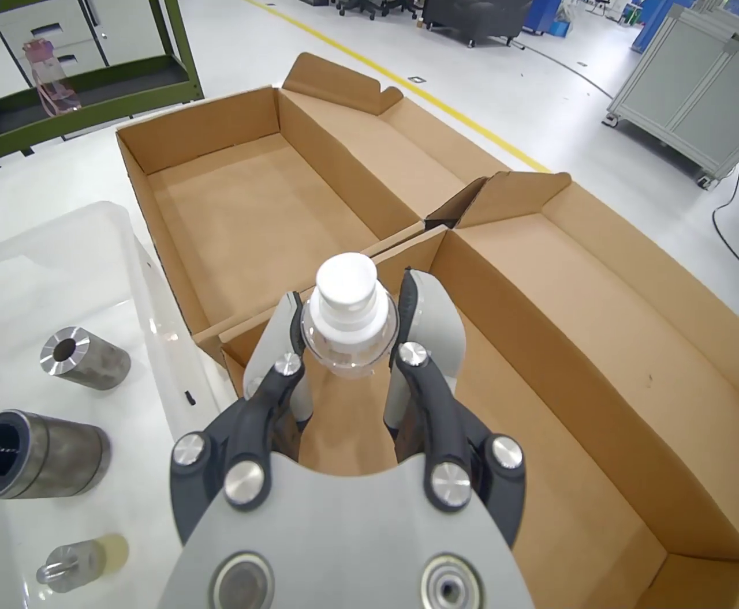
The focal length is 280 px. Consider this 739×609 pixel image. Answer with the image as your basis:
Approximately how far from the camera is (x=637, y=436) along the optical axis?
17.6cm

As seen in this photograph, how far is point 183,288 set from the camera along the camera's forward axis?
23.7cm

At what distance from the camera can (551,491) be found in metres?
0.20

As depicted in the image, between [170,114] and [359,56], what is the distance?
8.485 feet

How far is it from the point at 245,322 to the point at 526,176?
29.1 cm

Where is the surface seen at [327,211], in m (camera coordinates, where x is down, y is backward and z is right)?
(-0.100, -0.339, -0.042)

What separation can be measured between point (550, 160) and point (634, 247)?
5.379ft

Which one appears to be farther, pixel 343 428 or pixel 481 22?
pixel 481 22

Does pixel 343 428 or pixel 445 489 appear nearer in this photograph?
pixel 445 489

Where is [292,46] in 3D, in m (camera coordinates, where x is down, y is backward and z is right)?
(-2.108, -2.245, -0.589)

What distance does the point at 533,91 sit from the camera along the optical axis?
209.8cm

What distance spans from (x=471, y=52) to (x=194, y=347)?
136.59 inches

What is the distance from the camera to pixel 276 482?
0.06 metres

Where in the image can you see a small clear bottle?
(347, 341)

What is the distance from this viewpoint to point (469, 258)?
243 millimetres

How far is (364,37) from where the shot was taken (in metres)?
2.48

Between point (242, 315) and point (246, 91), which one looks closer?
point (242, 315)

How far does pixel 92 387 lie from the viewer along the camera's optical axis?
21.2 cm
